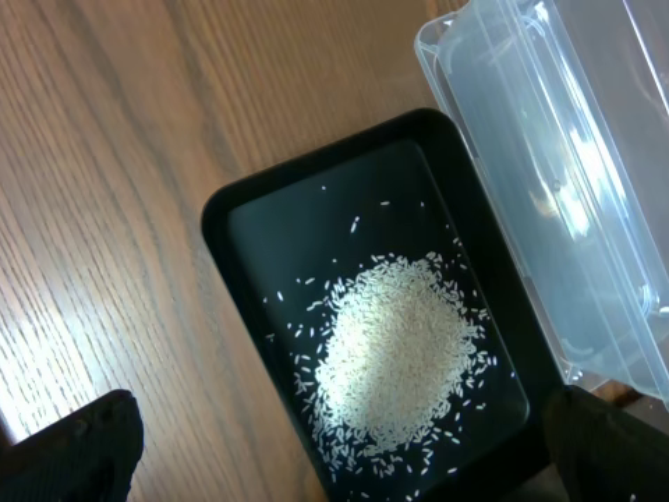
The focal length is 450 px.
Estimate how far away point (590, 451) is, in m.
0.081
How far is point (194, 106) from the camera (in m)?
0.299
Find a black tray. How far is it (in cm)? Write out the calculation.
Pixel: (279, 216)
Endpoints: (272, 378), (518, 276)
Apparent size = √((518 - 272)² + (378 - 276)²) = 266 px
Actual size ≈ 18.9 cm
Distance = focal length · actual size / apparent size = 450 · 18.9 / 266 = 32.0 cm
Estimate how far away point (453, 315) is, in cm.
34.6
